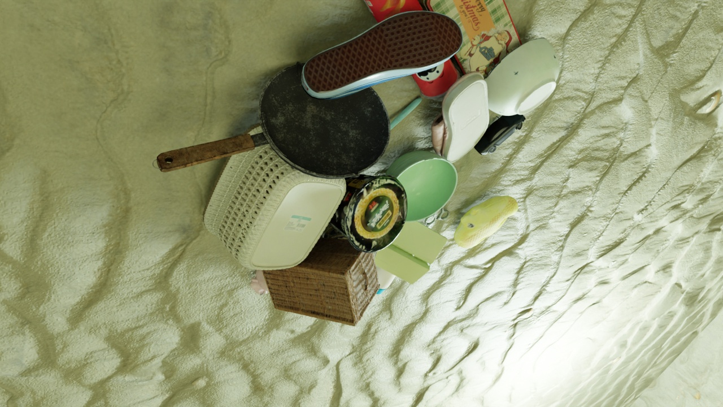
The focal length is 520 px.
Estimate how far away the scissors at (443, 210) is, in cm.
111.9
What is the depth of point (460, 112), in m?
0.905
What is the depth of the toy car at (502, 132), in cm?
103.3
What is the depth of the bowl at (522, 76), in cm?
92.7
